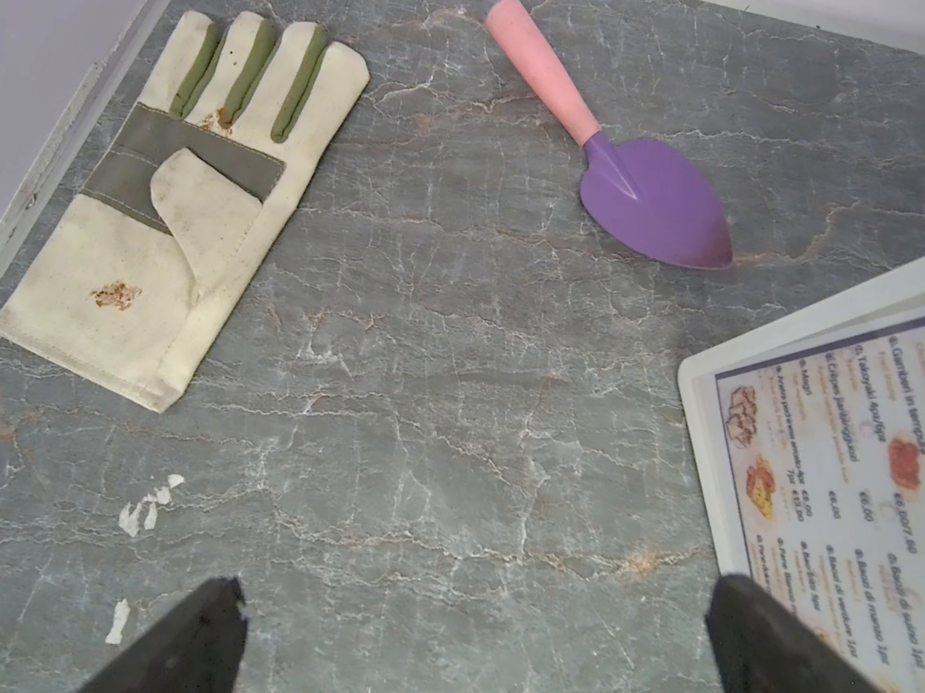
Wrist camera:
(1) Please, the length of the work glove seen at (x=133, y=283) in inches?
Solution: 10.0 inches.
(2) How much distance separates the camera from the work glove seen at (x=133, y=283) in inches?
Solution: 12.2 inches.
